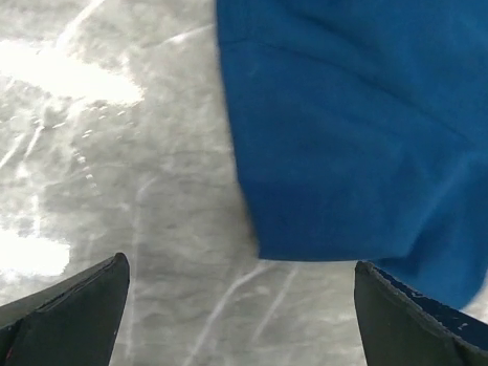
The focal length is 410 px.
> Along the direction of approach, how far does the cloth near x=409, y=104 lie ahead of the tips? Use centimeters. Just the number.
12.9
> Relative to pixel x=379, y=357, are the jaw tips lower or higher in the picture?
higher
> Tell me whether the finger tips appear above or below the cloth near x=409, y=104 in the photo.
below
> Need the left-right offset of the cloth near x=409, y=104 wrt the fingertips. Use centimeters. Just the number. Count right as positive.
9.6
